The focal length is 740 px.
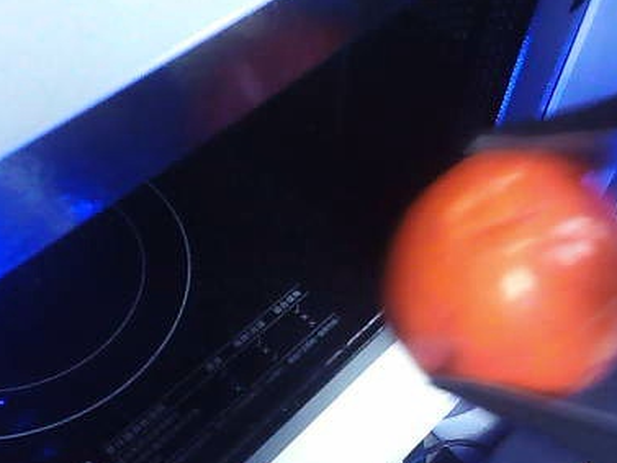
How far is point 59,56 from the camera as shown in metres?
0.106

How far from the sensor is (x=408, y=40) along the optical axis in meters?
0.288

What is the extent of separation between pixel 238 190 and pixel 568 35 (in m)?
0.162

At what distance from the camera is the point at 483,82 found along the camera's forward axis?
0.278 metres

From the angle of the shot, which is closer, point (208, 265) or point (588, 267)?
point (588, 267)

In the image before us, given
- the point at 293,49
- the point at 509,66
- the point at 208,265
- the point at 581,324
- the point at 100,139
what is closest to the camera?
the point at 100,139

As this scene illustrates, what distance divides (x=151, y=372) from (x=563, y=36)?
206 millimetres

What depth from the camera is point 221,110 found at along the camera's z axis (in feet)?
0.432

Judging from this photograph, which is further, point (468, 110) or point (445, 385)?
point (468, 110)

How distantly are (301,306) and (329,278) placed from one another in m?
0.020

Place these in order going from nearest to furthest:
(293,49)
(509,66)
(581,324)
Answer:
(293,49) < (581,324) < (509,66)

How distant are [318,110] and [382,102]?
4.4cm

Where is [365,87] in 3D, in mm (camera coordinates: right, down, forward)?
(25, -61, 322)

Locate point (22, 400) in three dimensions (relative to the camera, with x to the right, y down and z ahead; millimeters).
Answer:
(-113, 66, 291)

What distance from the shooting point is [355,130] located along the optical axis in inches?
13.48

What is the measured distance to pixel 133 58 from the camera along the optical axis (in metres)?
0.108

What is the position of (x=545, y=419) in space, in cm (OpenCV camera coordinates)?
(5.7, 4.5, 17.6)

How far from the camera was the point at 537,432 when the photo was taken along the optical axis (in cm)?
17.7

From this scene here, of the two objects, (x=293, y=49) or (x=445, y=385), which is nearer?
(x=293, y=49)

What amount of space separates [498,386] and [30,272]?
0.727 feet

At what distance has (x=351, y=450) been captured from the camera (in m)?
0.320

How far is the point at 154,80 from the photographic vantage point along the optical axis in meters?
0.111
